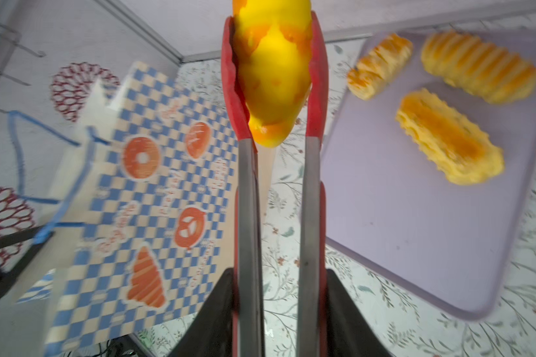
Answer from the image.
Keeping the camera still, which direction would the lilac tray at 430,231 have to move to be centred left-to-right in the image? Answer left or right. Left.
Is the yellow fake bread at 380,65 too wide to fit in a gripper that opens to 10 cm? No.
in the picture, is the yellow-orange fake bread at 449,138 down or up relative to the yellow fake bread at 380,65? Down.
